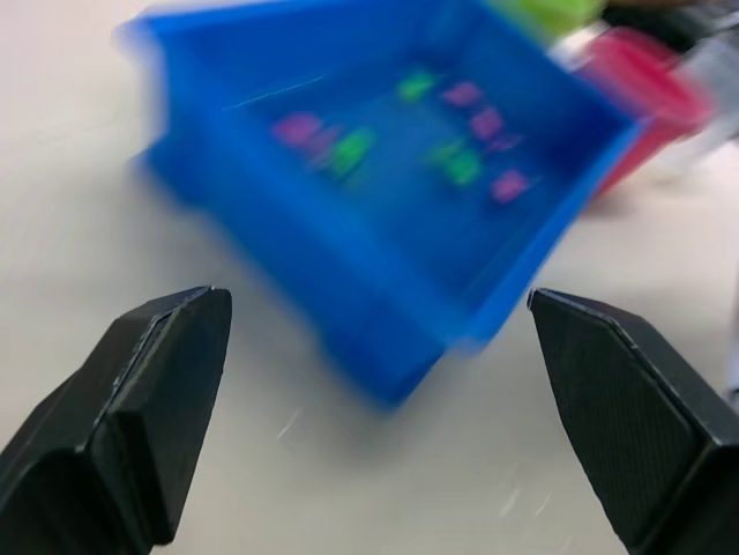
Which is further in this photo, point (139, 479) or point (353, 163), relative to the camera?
point (353, 163)

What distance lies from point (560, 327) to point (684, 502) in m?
0.034

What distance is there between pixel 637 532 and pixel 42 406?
0.082m

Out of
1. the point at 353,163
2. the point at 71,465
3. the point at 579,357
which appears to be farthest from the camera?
the point at 353,163

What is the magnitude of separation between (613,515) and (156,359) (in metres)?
0.072

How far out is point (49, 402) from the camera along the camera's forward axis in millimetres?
57

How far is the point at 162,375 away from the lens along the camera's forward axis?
0.203ft

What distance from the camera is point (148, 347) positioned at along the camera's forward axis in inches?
2.55

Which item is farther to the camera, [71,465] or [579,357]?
[579,357]

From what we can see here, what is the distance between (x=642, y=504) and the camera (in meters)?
0.062

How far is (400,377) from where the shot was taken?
0.182m

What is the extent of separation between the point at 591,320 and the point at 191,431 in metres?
0.068

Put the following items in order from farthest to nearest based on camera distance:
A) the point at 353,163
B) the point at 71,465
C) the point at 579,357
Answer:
the point at 353,163, the point at 579,357, the point at 71,465

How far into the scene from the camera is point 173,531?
0.216 ft

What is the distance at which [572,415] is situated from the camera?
0.265 ft

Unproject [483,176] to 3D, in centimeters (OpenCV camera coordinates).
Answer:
(7.9, -6.9, 31.5)

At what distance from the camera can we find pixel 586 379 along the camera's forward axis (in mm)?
76

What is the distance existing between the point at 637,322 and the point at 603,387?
0.012m

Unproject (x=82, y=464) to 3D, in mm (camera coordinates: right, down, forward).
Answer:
(-33, 22, 52)

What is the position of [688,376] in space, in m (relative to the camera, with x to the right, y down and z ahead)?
(0.044, 0.014, 0.061)

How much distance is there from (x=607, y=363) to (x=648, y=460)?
0.015m

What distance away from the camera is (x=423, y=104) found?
33.8 cm

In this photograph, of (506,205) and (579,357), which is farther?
(506,205)
